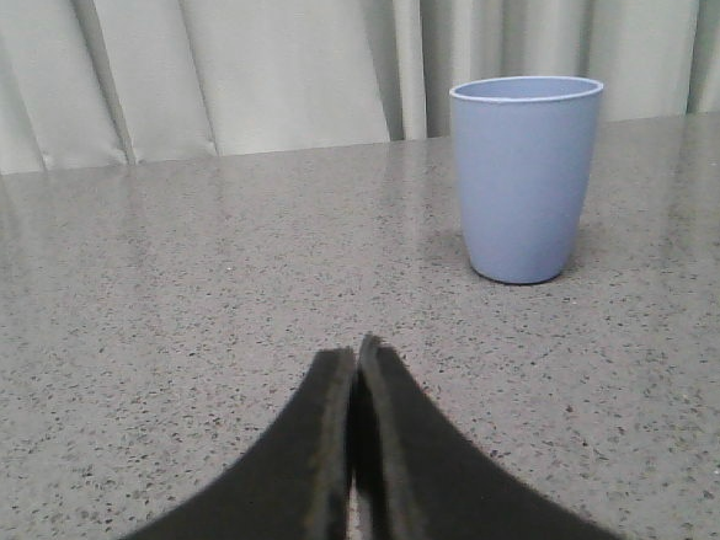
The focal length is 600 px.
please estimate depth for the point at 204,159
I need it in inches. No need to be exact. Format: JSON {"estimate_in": 26}
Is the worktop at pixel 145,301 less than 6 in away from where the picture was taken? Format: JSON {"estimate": false}
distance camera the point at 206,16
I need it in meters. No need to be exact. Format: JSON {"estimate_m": 0.61}
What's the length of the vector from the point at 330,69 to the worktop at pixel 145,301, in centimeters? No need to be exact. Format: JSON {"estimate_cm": 38}
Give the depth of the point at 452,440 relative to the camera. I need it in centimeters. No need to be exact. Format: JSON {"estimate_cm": 8}
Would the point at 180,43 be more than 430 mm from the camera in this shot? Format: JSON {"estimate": true}
